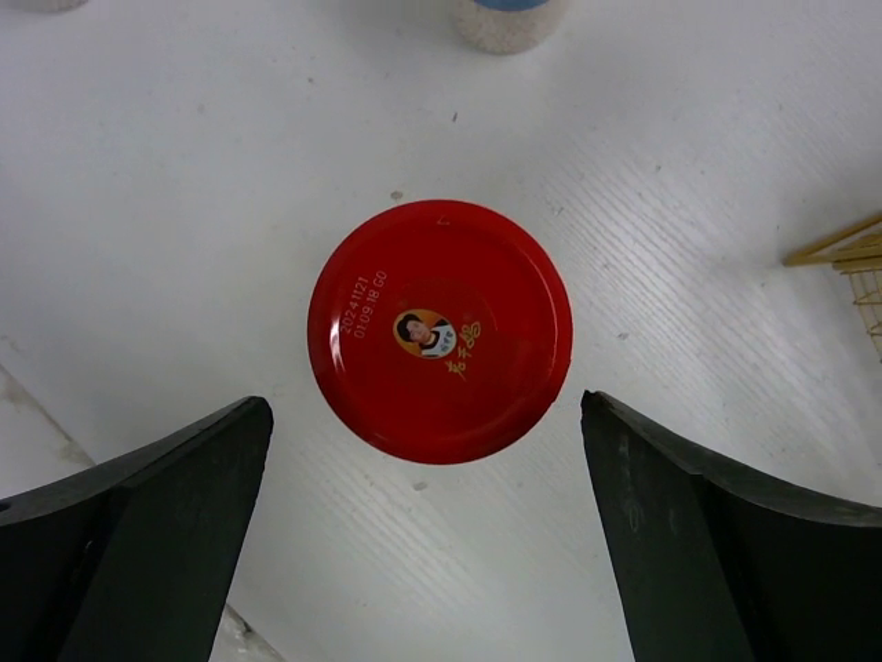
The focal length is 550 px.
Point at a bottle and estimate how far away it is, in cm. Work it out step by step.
Pixel: (500, 26)
Edges: (458, 26), (557, 26)
Apparent span = 557 - 458 = 99 px
Actual span ≈ 4.6 cm
Depth = focal length × actual span / apparent span = 550 × 4.6 / 99 = 25.6 cm
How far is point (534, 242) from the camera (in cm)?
13.5
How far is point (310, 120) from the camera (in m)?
0.264
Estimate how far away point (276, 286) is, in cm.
26.9
